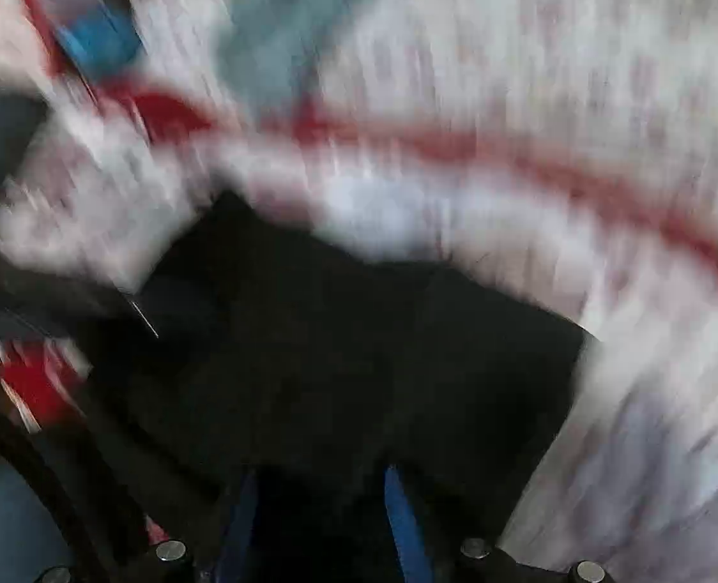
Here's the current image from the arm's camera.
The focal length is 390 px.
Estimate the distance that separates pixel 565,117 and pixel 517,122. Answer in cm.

The Euclidean distance from pixel 565,117 to pixel 517,122 measures 5.4 cm.

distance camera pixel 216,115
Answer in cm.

The depth at pixel 216,115 is 62.6 cm.

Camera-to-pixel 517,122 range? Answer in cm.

The distance between the camera and pixel 517,122 comes out to 37.6 cm.

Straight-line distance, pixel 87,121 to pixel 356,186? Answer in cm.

As the crow flies, pixel 87,121 to pixel 356,186 is 61.8 cm.

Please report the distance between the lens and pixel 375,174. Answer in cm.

Pixel 375,174 lies at roughly 33.2 cm from the camera.

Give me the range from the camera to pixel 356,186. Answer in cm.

In camera coordinates, pixel 356,186 has a depth of 31.7 cm.

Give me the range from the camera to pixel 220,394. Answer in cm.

The camera is separated from pixel 220,394 by 15.0 cm.

